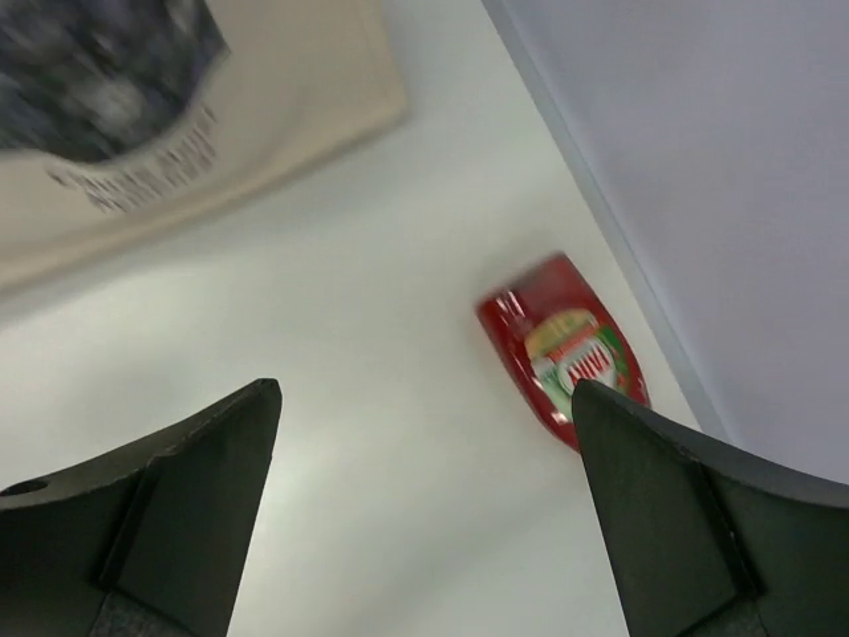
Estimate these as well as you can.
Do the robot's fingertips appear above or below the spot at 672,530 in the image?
above

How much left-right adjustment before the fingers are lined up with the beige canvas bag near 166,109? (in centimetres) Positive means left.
13.4

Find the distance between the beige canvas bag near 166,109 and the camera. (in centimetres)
26.6

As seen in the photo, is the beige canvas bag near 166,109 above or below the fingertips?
above

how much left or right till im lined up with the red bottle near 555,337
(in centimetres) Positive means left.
-9.2

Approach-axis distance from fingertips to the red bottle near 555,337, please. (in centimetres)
15.2

